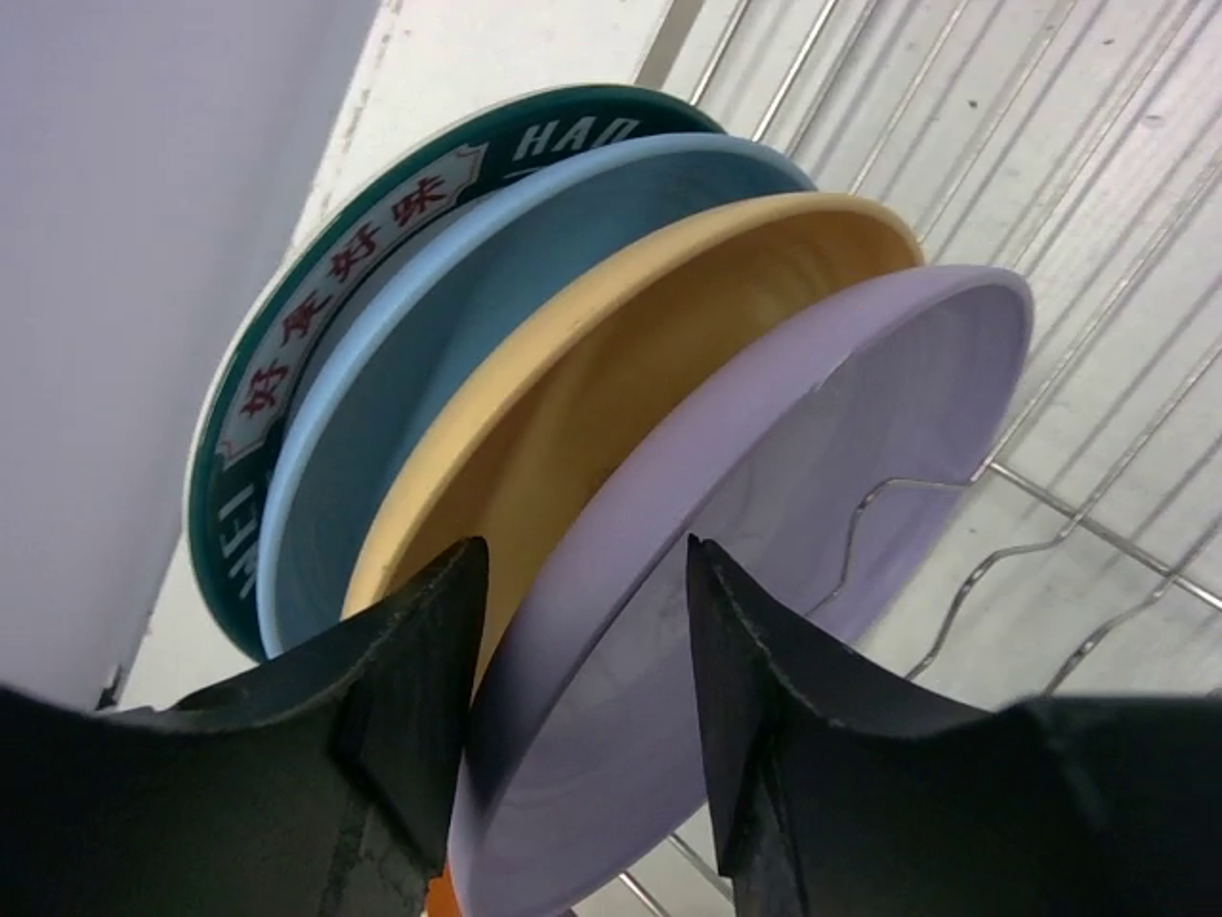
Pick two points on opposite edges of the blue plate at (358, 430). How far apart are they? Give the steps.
Physical size ≈ 12.5 cm
Opposite edges: (260, 543), (709, 134)
Size in pixels = √((709 − 260)² + (543 − 134)²) = 607 px
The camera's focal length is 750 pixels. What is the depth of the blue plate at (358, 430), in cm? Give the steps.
Distance from the camera = focal length × physical size ÷ size in pixels = 750 × 12.5 ÷ 607 = 15.4 cm
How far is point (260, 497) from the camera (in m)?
0.167
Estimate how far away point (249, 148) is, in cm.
43.7
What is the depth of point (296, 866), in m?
0.064
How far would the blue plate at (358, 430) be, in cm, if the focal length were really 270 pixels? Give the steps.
Distance from the camera = focal length × physical size ÷ size in pixels = 270 × 12.5 ÷ 607 = 5.6 cm
